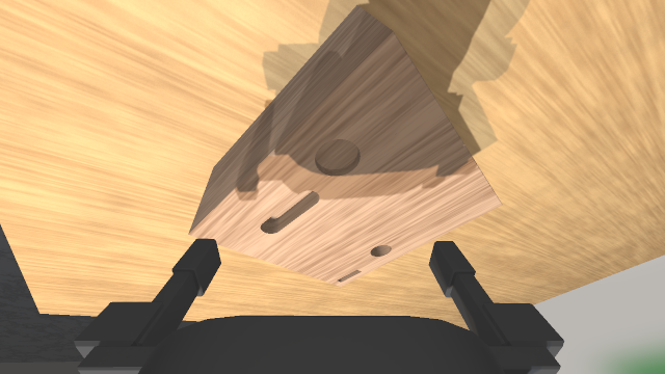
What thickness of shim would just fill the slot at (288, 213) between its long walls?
0.014 meters

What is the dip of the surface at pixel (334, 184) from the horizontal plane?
0 deg

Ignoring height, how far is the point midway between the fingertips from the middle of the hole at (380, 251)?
0.100 meters

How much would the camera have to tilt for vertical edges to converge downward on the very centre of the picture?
45 deg

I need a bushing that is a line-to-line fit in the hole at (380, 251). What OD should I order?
0.019 meters

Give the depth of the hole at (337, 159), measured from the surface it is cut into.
0.006 meters

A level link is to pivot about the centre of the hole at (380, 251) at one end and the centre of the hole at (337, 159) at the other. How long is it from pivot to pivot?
0.113 meters

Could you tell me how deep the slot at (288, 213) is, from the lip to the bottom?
0.014 meters

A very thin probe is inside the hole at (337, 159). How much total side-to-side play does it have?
0.026 meters

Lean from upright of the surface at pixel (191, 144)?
90 deg

